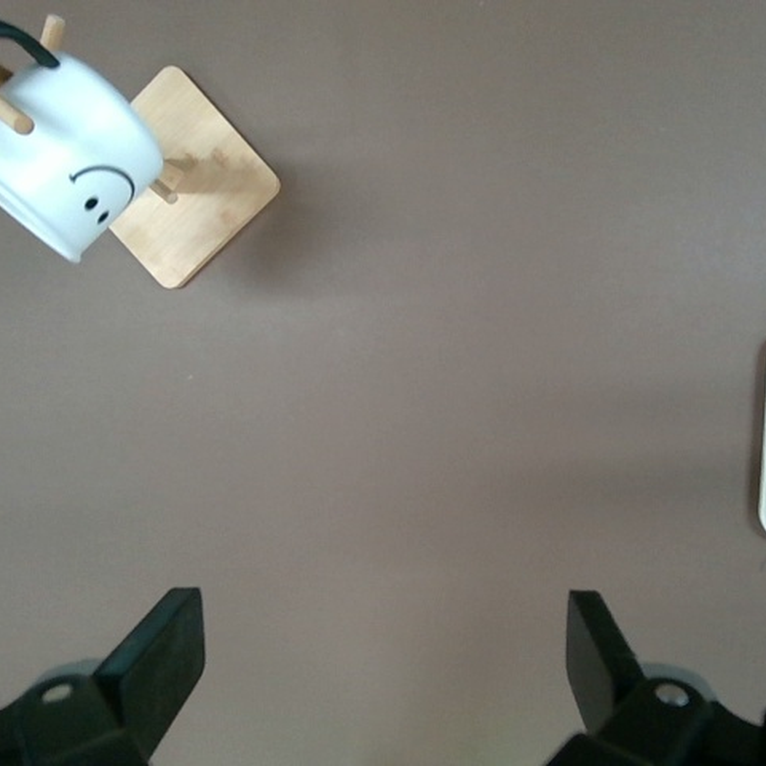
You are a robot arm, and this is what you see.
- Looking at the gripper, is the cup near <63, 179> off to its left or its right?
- Left
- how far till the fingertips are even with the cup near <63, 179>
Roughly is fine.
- ~0.19 meters
